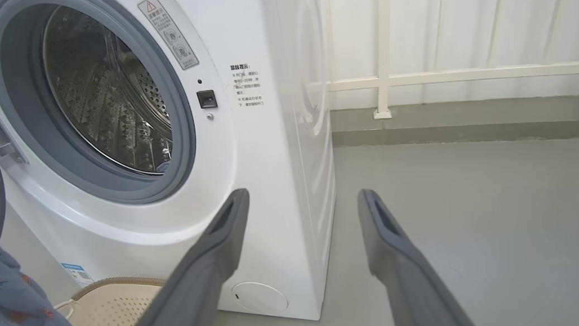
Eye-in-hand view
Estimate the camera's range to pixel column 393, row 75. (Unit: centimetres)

Somewhere near 101.0 centimetres.

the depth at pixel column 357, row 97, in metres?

1.131 metres from the camera.

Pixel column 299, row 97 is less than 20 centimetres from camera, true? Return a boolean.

False

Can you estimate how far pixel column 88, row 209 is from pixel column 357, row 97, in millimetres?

978 millimetres or so.

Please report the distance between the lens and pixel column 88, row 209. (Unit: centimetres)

50.5 centimetres or so.

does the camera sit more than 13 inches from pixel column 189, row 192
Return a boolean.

True

